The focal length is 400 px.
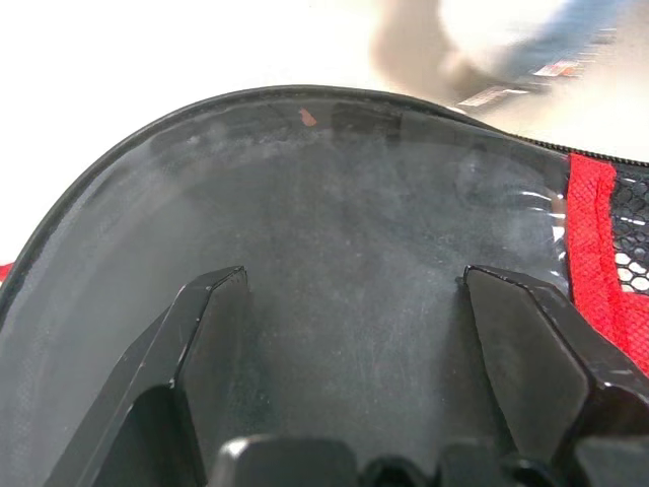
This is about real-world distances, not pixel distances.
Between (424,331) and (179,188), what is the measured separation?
9.2cm

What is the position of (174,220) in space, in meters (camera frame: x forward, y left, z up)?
(0.129, 0.049, 0.008)

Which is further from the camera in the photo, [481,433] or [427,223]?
[427,223]

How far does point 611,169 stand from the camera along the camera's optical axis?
0.109m

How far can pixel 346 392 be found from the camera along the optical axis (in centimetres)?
9.7

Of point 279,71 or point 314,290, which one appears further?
point 279,71

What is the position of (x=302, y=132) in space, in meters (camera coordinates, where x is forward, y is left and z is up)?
(0.140, 0.008, 0.040)

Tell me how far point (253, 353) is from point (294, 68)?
0.374ft

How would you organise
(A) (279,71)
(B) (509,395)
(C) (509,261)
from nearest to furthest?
(B) (509,395)
(C) (509,261)
(A) (279,71)

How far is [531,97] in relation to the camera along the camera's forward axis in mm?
136

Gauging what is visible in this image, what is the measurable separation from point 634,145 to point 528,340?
3.37 inches

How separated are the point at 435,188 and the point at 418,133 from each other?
22 millimetres

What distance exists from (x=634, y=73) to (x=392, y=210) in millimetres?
100

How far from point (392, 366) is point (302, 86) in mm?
105

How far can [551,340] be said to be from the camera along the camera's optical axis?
0.067 meters

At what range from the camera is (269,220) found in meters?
0.125

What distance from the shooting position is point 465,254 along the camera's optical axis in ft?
0.364

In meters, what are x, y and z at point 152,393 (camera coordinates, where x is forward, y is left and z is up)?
(0.058, 0.026, -0.022)

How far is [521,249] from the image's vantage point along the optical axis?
10.9cm

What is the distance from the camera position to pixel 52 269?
0.123 m

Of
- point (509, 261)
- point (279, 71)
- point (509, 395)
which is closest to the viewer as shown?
point (509, 395)

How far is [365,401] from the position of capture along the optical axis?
0.096 m

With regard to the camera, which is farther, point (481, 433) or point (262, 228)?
point (262, 228)
